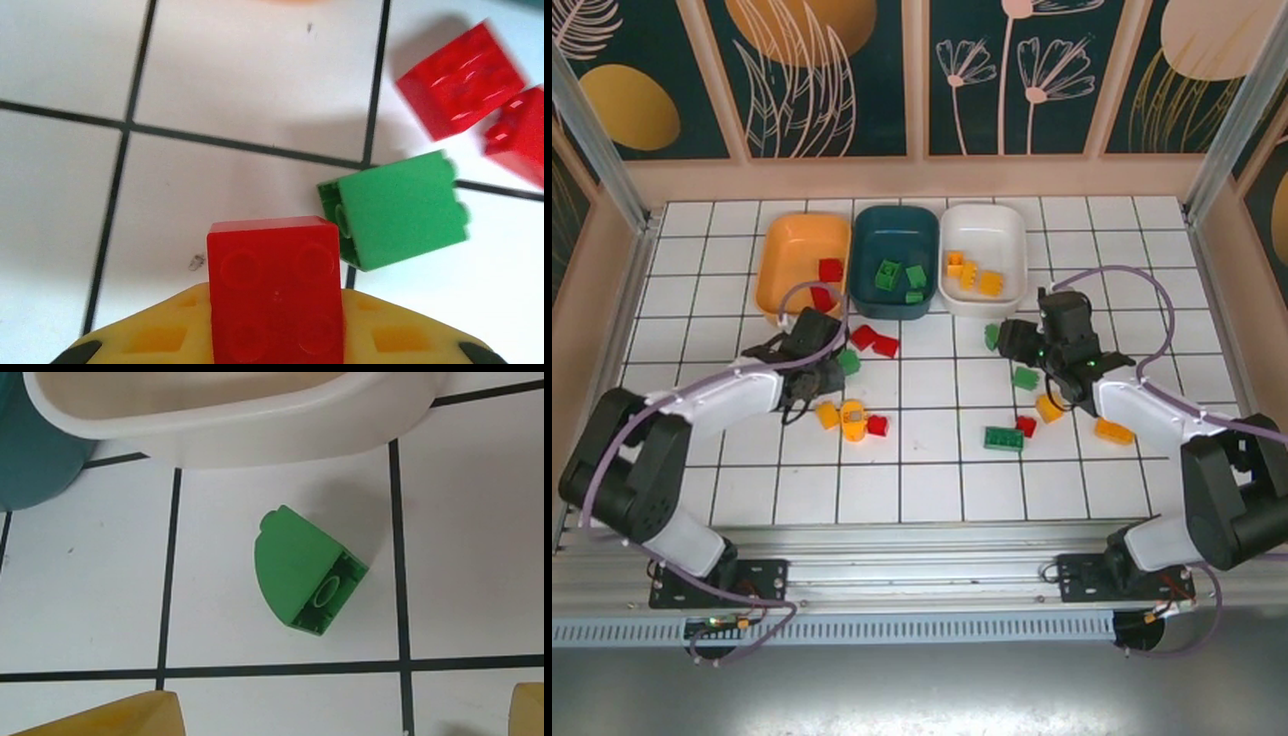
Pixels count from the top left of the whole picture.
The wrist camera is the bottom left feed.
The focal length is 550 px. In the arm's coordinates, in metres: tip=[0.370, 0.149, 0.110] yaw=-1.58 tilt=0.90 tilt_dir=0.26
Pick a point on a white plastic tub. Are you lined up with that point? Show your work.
White plastic tub: at (302, 428)
Going straight down, the gripper lands at: (437, 729)
Offset right in the picture ≈ -0.028 m
Offset up in the picture ≈ 0.092 m
Picture right, in the arm's axes = (cos(yaw), sin(yaw)) = (cos(-1.58), sin(-1.58)) = (-0.009, -1.000)
Picture up, in the arm's axes = (-sin(yaw), cos(yaw)) = (1.000, -0.009)
Move = offset right · picture right + offset up · picture up = -0.028 · (-0.009, -1.000) + 0.092 · (1.000, -0.009) = (0.092, 0.027) m
Target = tip + move = (0.370, 0.149) + (0.092, 0.027) = (0.462, 0.176) m
Length of the move = √(0.092² + 0.027²) = 0.096 m
Lined up (within 0.02 m)? 0.096 ≥ 0.02, so no
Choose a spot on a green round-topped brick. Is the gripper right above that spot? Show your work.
Green round-topped brick: at (309, 570)
Going straight down, the gripper lands at: (437, 729)
Offset right in the picture ≈ -0.032 m
Offset up in the picture ≈ 0.048 m
Picture right, in the arm's axes = (cos(yaw), sin(yaw)) = (cos(-1.58), sin(-1.58)) = (-0.009, -1.000)
Picture up, in the arm's axes = (-sin(yaw), cos(yaw)) = (1.000, -0.009)
Move = offset right · picture right + offset up · picture up = -0.032 · (-0.009, -1.000) + 0.048 · (1.000, -0.009) = (0.048, 0.032) m
Target = tip + move = (0.370, 0.149) + (0.048, 0.032) = (0.418, 0.181) m
Length of the move = √(0.048² + 0.032²) = 0.058 m
Lined up (within 0.02 m)? 0.058 ≥ 0.02, so no
